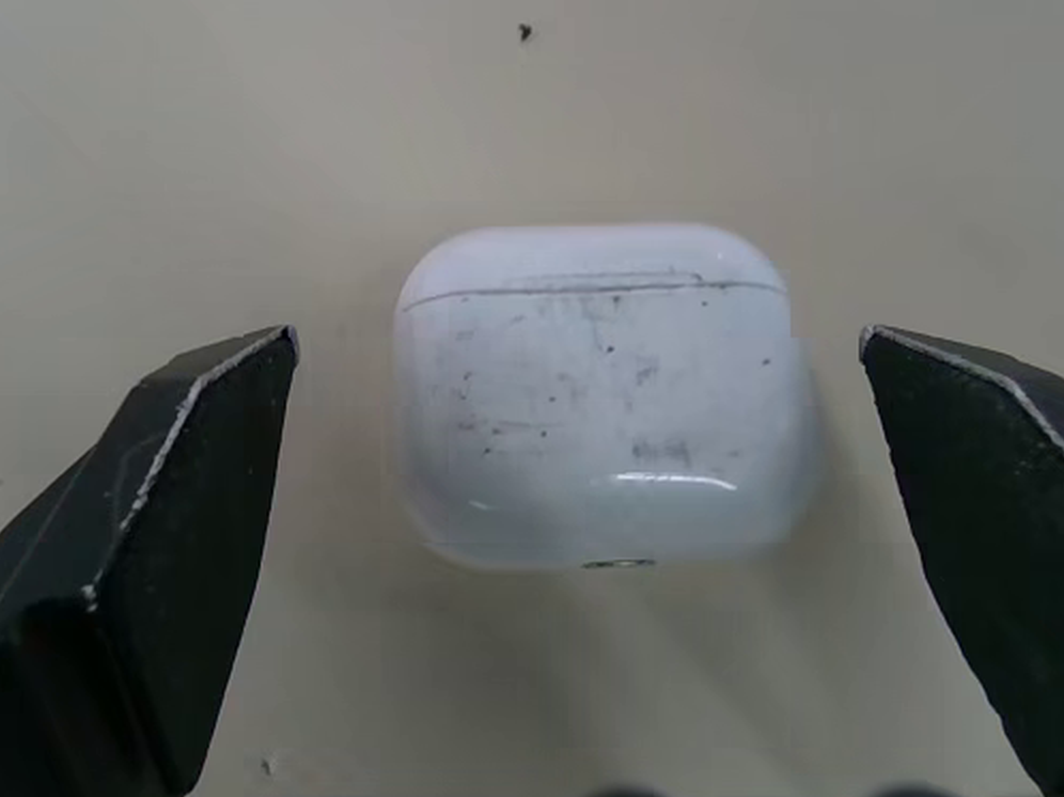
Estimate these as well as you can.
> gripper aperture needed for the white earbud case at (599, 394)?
about 1.9 inches
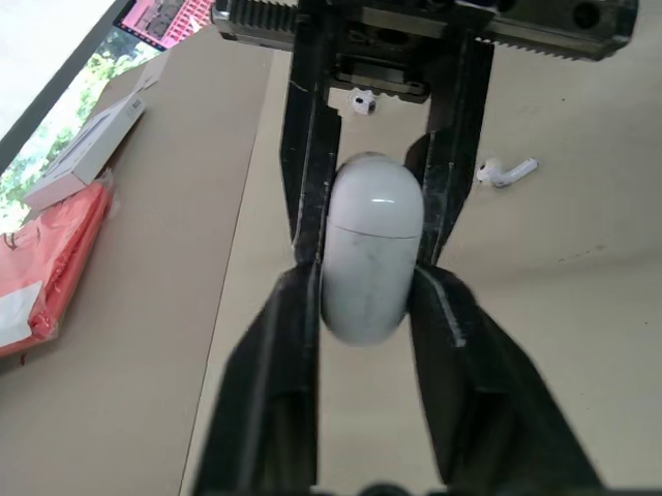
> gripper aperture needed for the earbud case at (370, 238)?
about 0.8 inches
